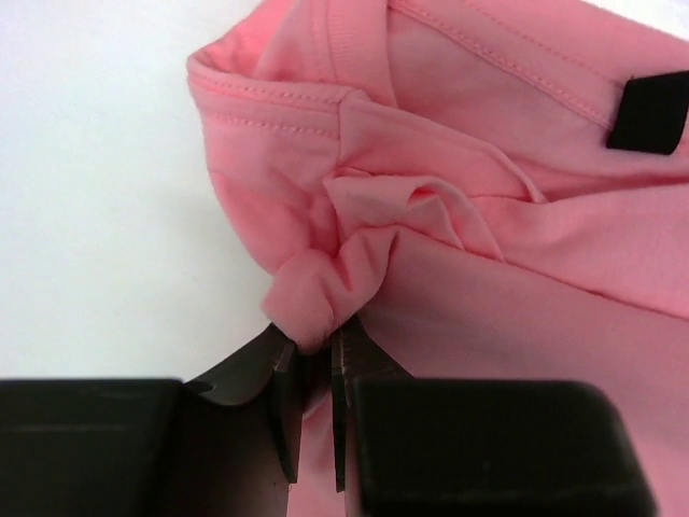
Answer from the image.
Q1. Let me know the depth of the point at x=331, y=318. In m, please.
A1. 0.127 meters

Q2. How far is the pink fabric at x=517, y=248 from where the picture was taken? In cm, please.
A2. 14.4 centimeters

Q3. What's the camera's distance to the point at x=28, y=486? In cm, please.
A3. 2.9 centimeters

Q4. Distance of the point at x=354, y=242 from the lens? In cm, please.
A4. 14.2 centimeters

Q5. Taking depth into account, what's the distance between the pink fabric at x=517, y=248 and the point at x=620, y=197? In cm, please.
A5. 3.5 centimeters

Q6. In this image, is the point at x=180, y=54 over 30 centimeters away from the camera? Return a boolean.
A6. false

